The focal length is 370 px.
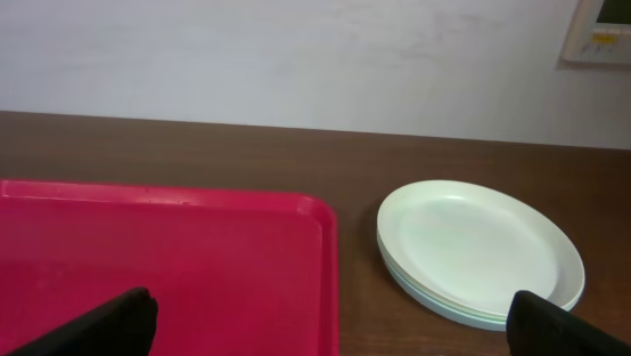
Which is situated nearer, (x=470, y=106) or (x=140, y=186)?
(x=140, y=186)

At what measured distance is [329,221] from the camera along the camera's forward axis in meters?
0.381

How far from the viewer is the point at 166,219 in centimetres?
39.6

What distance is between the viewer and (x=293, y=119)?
62.0cm

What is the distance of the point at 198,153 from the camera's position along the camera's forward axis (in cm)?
53.8

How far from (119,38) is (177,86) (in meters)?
0.107

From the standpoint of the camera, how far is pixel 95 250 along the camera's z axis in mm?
354

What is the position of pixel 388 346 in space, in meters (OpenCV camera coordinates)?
(0.055, 0.126, 0.276)

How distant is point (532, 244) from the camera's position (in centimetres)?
36.4

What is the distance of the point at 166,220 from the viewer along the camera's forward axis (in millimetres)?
396

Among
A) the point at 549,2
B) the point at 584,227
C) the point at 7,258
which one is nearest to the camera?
the point at 7,258

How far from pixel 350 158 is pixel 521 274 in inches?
10.84

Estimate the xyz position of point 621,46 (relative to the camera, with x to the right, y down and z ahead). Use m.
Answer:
(0.451, -0.194, 0.519)

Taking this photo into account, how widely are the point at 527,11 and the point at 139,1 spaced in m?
0.564

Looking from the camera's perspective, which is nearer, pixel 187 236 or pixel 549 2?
pixel 187 236

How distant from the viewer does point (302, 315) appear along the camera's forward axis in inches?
11.65

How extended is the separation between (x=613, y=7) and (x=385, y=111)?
34.7 centimetres

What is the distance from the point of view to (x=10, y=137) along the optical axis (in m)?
0.560

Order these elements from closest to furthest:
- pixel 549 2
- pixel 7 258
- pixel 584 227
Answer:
pixel 7 258, pixel 584 227, pixel 549 2

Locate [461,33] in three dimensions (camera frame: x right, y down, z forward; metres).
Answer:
(0.217, -0.213, 0.533)

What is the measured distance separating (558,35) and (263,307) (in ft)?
1.821

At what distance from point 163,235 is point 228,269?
0.280 feet
